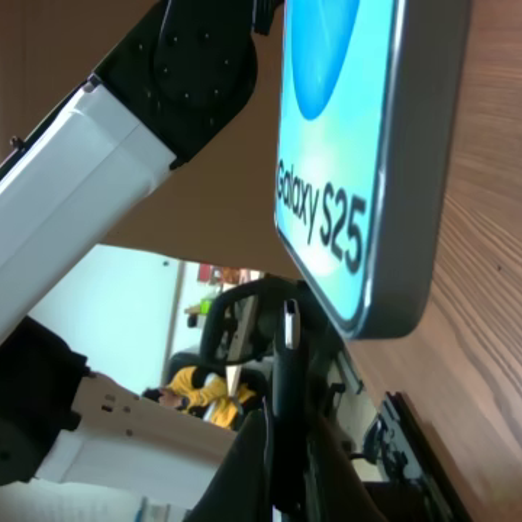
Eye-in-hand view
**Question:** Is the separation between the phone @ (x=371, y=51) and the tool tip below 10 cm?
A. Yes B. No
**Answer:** A

